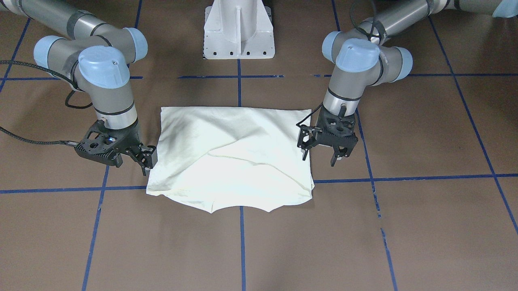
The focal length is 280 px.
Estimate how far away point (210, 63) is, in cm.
101.7
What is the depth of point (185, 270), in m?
0.73
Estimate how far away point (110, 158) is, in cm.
55.3
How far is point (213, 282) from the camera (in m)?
0.72
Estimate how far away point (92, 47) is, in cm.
50.0
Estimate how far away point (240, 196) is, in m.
0.81
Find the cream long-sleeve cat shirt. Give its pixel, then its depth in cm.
(212, 159), 83.1 cm
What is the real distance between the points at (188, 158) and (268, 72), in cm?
42.8
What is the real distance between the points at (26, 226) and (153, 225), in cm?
33.5
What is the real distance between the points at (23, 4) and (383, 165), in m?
1.05
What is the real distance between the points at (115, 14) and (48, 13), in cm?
50.8
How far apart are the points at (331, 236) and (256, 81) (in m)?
0.57
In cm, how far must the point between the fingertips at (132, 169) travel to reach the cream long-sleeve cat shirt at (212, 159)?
21.6
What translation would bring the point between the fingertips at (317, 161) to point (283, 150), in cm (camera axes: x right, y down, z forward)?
-8.7, -2.9, 9.6
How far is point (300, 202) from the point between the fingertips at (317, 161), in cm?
13.6
